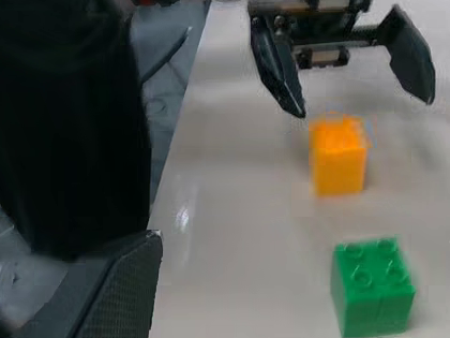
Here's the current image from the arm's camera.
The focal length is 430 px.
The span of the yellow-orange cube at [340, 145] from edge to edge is 3.3 centimeters.
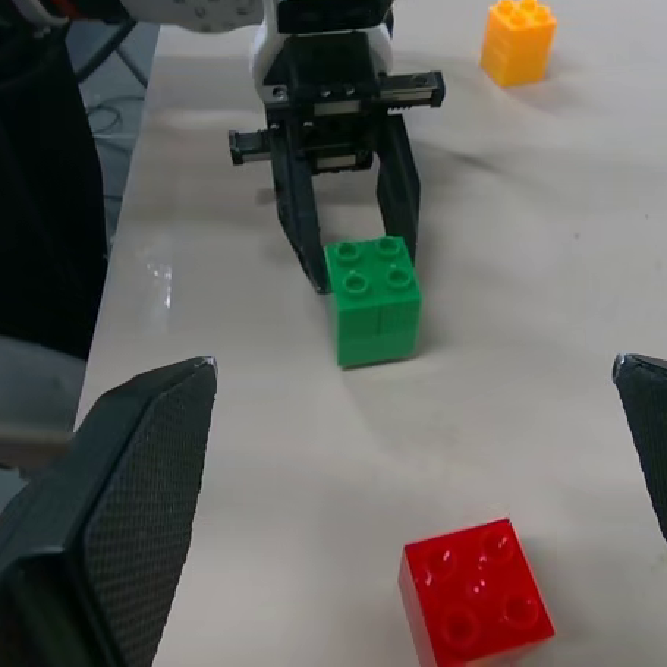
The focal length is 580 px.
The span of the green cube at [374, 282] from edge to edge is 3.0 centimeters.
